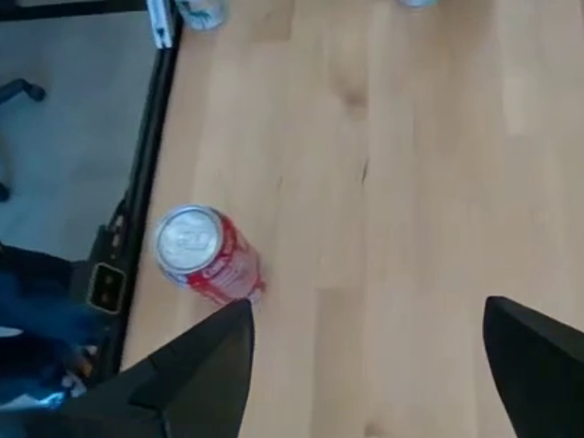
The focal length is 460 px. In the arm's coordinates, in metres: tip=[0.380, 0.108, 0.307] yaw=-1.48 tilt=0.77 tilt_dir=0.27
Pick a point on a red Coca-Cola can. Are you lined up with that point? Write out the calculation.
Red Coca-Cola can: pixel (206, 257)
Where the gripper would land, going straight down: (398, 410)
Error right in the picture ≈ -0.129 m
Error up in the picture ≈ 0.098 m
Picture right, in the arm's axes = (cos(yaw), sin(yaw)) = (cos(-1.48), sin(-1.48)) = (0.091, -0.996)
Picture up, in the arm's axes = (-sin(yaw), cos(yaw)) = (0.996, 0.091)
Move = error right × picture right + error up × picture up = -0.129 × (0.091, -0.996) + 0.098 × (0.996, 0.091) = (0.086, 0.137) m
New position = tip + move = (0.380, 0.108) + (0.086, 0.137) = (0.466, 0.245) m
Length of the move = √(0.086² + 0.137²) = 0.162 m
Lined up (within 0.02 m)? 0.162 ≥ 0.02, so no
